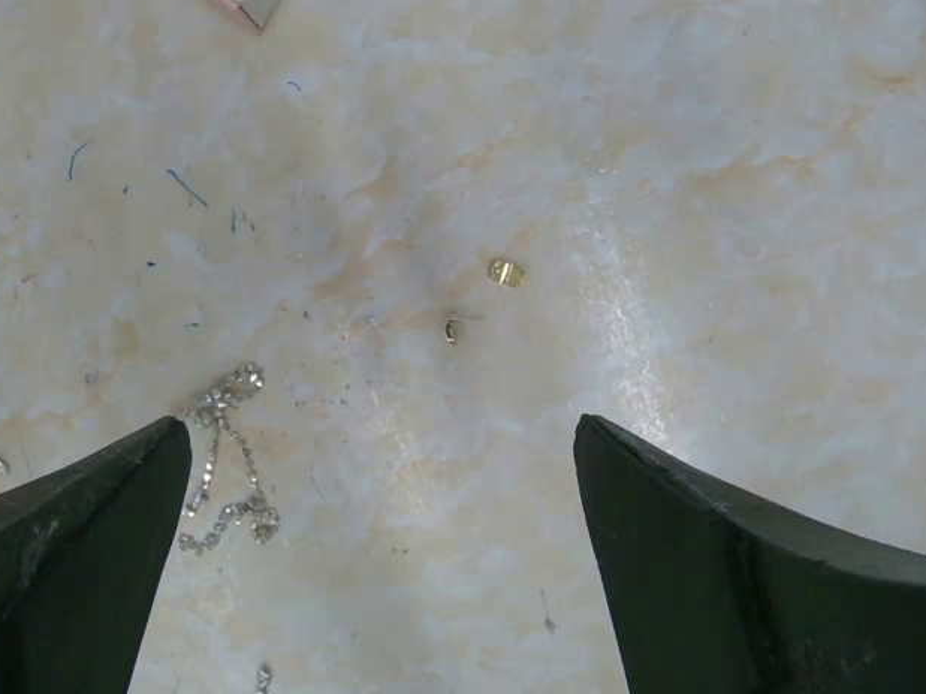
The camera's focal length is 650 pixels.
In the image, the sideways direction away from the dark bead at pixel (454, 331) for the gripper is left.
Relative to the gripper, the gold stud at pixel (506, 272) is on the right.
